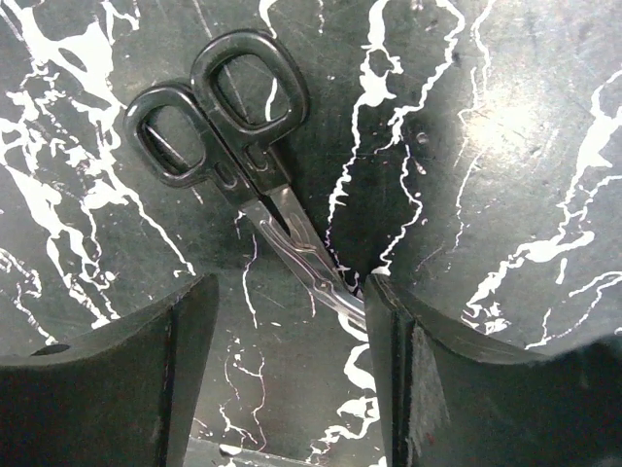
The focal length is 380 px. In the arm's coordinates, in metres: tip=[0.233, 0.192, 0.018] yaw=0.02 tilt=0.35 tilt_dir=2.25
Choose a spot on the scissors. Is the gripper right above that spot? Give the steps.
Scissors: pixel (240, 160)
Where the gripper would land: (294, 270)
Offset right in the image ~ -0.017 m
Offset up in the image ~ 0.047 m
Image right, in the arm's axes = (cos(yaw), sin(yaw)) = (cos(0.02), sin(0.02)) = (1.000, 0.020)
Image up, in the arm's axes = (-sin(yaw), cos(yaw)) = (-0.020, 1.000)
Move = offset right * image right + offset up * image up = -0.017 * (1.000, 0.020) + 0.047 * (-0.020, 1.000) = (-0.018, 0.047) m
Goal = tip + move = (0.233, 0.192) + (-0.018, 0.047) = (0.215, 0.239) m
Length of the move = sqrt((-0.018)**2 + 0.047**2) = 0.050 m
Lined up (within 0.02 m)? 0.050 >= 0.02, so no
